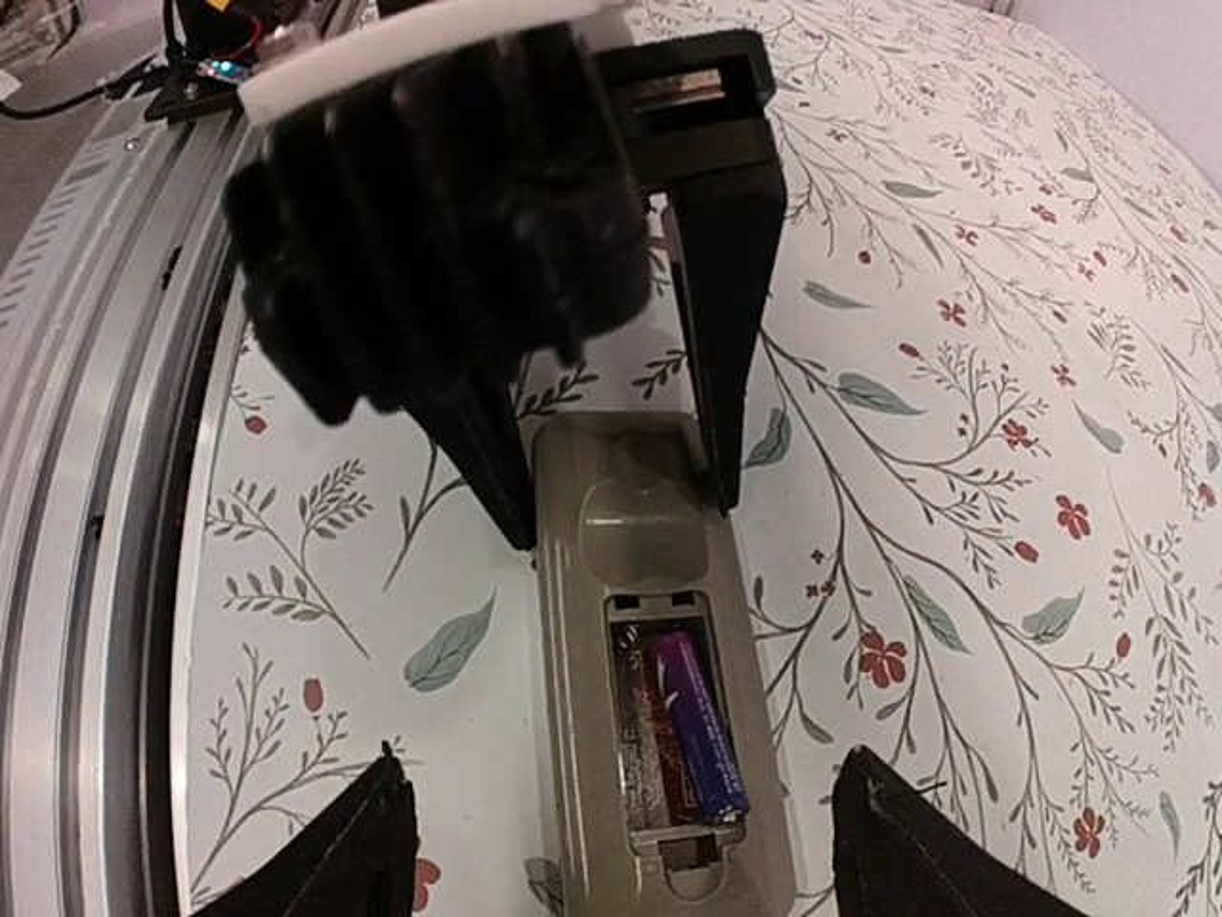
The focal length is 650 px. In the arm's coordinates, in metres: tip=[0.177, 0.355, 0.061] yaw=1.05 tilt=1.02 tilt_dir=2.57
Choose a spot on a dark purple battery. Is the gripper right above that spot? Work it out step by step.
Dark purple battery: at (697, 721)
Where the gripper would land: (612, 797)
Offset right in the picture ≈ 0.017 m
Offset up in the picture ≈ 0.016 m
Picture right, in the arm's axes = (cos(yaw), sin(yaw)) = (cos(1.05), sin(1.05)) = (0.498, 0.867)
Picture up, in the arm's axes = (-sin(yaw), cos(yaw)) = (-0.867, 0.498)
Move = offset right × picture right + offset up × picture up = 0.017 × (0.498, 0.867) + 0.016 × (-0.867, 0.498) = (-0.005, 0.023) m
Target = tip + move = (0.177, 0.355) + (-0.005, 0.023) = (0.172, 0.378) m
Length of the move = √((-0.005)² + 0.023²) = 0.024 m
Lined up (within 0.02 m)? 0.024 ≥ 0.02, so no
